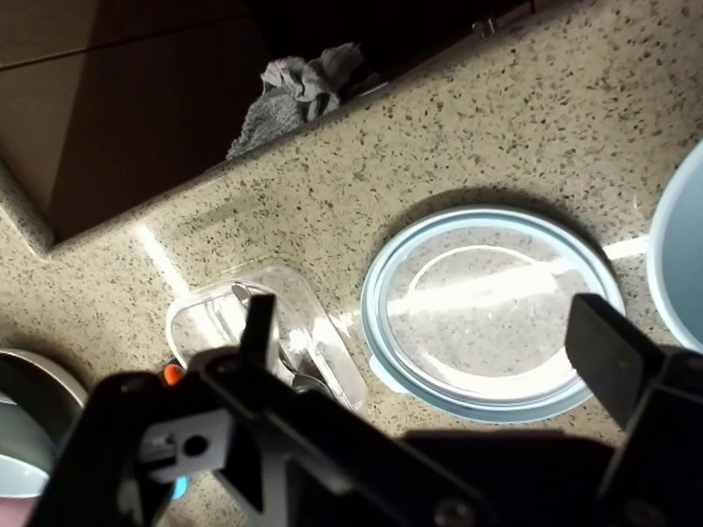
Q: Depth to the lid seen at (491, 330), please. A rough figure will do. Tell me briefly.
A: Around 0.42 metres.
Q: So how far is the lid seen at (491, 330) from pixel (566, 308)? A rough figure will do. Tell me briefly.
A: About 0.06 metres, straight-line.
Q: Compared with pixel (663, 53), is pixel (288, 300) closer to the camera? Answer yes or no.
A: No.
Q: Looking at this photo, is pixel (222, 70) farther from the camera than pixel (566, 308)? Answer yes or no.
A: Yes.
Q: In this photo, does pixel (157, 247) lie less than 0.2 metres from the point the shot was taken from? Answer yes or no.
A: No.
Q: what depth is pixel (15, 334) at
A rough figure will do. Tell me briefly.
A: It's roughly 0.60 metres from the lens.
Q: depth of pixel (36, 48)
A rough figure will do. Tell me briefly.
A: Looks like 0.60 metres.
